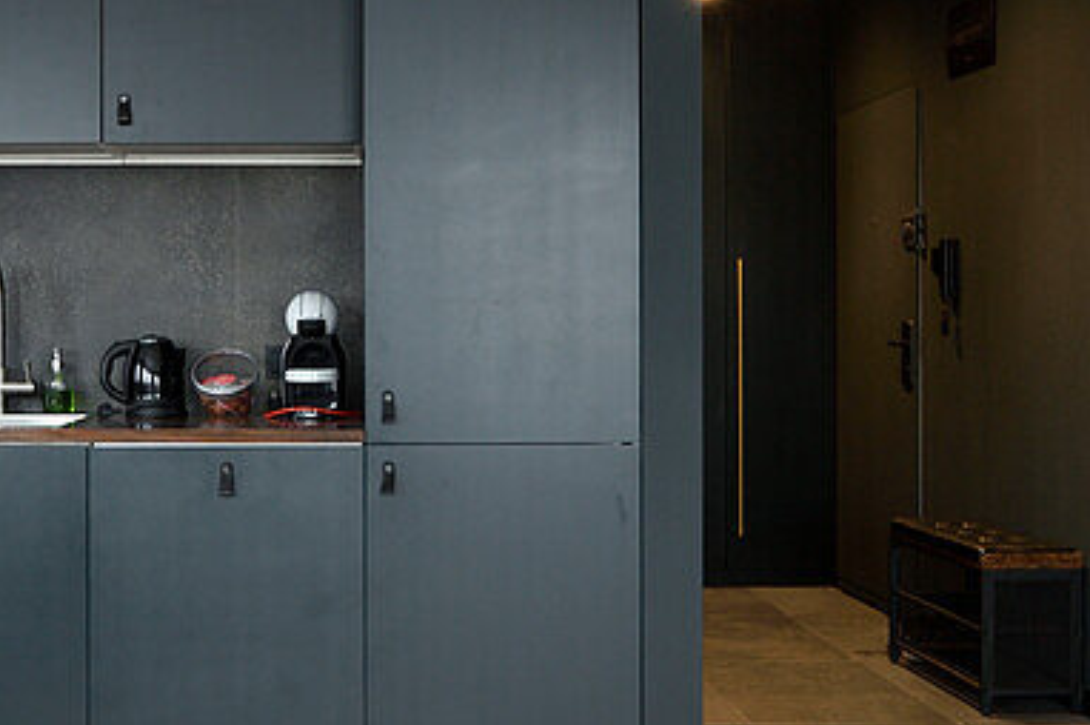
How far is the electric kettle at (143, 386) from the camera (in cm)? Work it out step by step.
Opposite edges: (147, 333), (147, 427)
Real span ≈ 24.2 cm
Apparent span = 427 - 333 = 94 px
Focal length ≈ 1700 px
Depth = focal length * real span / apparent span = 1700 * 24.2 / 94 = 437.7 cm
